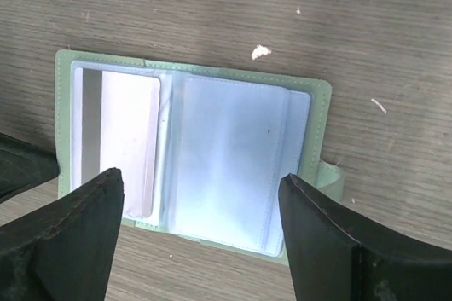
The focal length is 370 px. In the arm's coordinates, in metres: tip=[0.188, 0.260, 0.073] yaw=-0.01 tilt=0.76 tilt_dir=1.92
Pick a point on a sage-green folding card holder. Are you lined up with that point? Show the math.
Sage-green folding card holder: pixel (209, 130)
Where the gripper would land if lowered straight down: (236, 152)
Error right in the picture ≈ -0.015 m
Error up in the picture ≈ 0.012 m
Picture right, in the arm's axes = (cos(yaw), sin(yaw)) = (cos(-0.01), sin(-0.01)) = (1.000, -0.010)
Picture up, in the arm's axes = (-sin(yaw), cos(yaw)) = (0.010, 1.000)
Move = error right × picture right + error up × picture up = -0.015 × (1.000, -0.010) + 0.012 × (0.010, 1.000) = (-0.015, 0.012) m
Target = tip + move = (0.188, 0.260) + (-0.015, 0.012) = (0.173, 0.272) m
Distance to move = √((-0.015)² + 0.012²) = 0.019 m
Lined up (within 0.02 m)? 0.019 < 0.02, so yes
